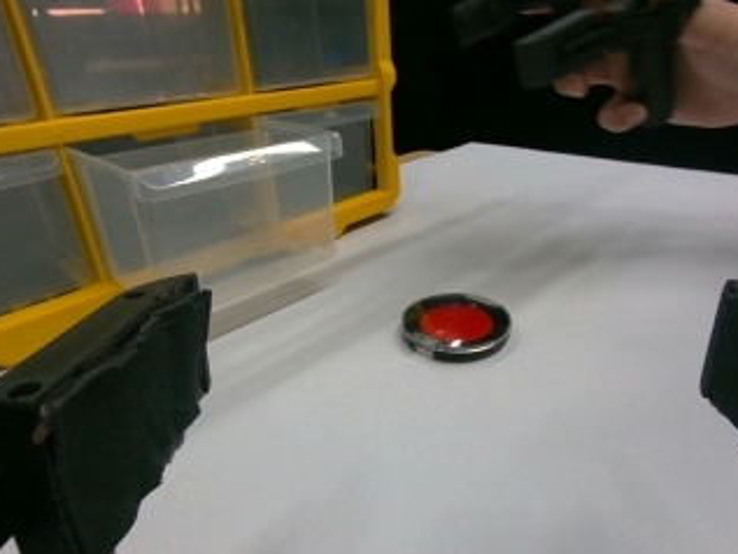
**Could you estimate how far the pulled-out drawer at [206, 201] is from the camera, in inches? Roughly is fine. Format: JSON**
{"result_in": 10}

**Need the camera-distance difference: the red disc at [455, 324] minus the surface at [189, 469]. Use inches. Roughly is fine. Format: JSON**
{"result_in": 3}

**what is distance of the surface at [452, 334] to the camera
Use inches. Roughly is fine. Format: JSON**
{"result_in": 11}

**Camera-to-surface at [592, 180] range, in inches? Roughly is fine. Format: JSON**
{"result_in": 21}

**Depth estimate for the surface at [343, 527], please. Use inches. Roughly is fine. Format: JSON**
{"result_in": 7}

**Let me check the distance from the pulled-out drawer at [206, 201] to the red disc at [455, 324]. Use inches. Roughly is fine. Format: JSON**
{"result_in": 6}

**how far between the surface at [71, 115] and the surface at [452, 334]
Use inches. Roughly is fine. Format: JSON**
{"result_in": 9}

